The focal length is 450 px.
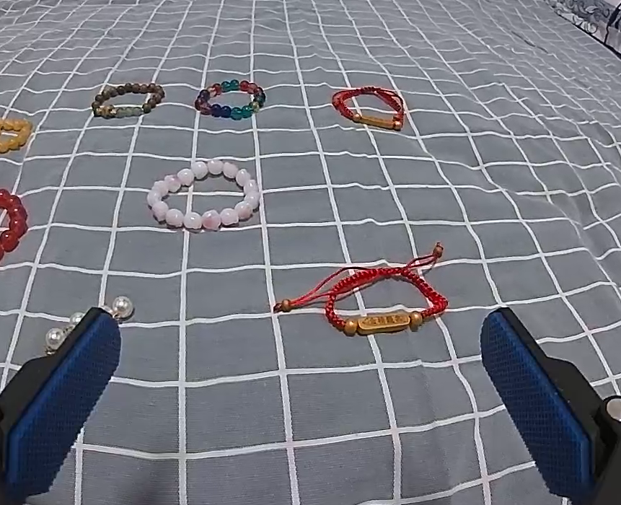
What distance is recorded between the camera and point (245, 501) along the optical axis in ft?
0.57

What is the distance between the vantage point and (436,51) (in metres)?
0.54

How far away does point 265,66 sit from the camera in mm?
441

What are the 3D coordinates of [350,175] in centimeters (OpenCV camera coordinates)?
(3.0, -5.8, 33.4)

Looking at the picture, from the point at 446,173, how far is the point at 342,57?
0.724ft

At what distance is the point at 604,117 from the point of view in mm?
440

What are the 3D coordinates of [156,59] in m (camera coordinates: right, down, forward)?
(-0.170, -0.208, 0.434)

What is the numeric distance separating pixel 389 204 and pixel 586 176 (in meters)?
0.22

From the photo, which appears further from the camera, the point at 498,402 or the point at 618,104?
the point at 618,104

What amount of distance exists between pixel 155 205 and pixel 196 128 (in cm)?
10.6

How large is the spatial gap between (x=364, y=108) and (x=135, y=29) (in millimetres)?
343

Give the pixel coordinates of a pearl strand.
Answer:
(123,308)

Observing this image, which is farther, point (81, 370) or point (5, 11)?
point (5, 11)

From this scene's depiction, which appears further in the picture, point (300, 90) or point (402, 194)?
point (300, 90)

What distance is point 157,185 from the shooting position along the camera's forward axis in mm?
294

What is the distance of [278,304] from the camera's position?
240mm

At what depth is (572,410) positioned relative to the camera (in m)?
0.07

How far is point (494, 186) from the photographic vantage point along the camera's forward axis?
0.35m
